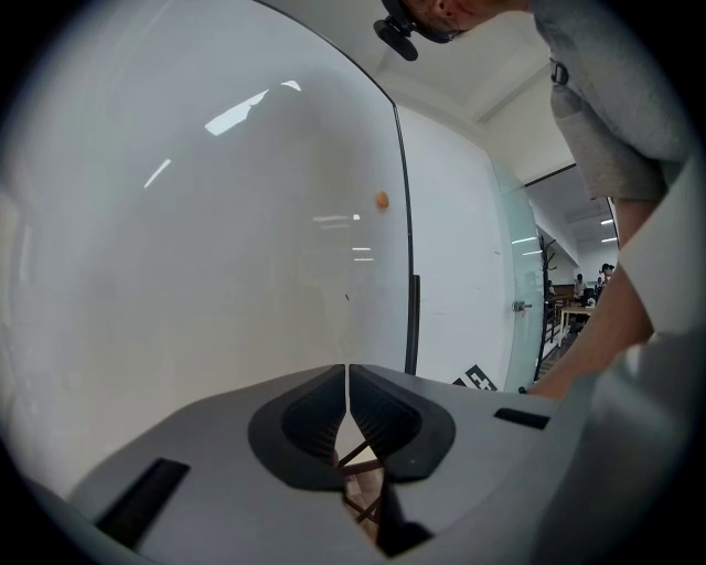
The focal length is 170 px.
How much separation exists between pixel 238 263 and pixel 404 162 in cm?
44.8

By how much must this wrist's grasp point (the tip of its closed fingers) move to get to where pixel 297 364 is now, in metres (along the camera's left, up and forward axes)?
(0.065, -0.033, 0.047)

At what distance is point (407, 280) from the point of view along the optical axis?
0.342 m

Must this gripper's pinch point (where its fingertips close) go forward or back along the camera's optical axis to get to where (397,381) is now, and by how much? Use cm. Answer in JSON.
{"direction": "back", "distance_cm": 3.4}

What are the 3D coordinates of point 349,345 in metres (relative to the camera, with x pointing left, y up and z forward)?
(0.004, -0.086, 0.212)

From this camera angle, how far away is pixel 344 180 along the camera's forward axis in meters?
0.210

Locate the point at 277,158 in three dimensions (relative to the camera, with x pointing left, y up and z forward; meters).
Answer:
(0.077, 0.128, 0.140)

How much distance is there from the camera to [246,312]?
125mm

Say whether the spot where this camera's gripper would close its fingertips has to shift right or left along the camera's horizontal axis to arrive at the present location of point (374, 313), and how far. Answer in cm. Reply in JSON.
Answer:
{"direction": "right", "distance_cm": 2.7}

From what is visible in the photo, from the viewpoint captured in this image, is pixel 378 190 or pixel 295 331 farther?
pixel 378 190

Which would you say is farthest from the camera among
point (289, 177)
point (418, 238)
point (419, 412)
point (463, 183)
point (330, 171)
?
point (463, 183)

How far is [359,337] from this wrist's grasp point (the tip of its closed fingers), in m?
0.120

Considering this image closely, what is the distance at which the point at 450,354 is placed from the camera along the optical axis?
87.8 cm

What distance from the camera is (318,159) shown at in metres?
0.177

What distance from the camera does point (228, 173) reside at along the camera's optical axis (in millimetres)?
109

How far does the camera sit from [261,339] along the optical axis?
133mm

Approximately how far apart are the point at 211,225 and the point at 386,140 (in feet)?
1.304

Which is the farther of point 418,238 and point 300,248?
point 418,238

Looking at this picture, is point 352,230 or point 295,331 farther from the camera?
point 352,230

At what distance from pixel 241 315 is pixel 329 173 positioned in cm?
19.1

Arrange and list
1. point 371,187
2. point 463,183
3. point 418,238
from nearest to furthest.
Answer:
point 371,187, point 418,238, point 463,183

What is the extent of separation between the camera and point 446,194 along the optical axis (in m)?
0.910

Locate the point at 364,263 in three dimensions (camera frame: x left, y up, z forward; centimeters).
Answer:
(-1.8, 2.7, 23.7)

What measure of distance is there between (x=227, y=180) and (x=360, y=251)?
17.4 cm

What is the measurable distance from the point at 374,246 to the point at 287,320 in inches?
6.70

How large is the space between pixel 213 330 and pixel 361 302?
175 millimetres

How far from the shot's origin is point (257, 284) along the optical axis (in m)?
0.132
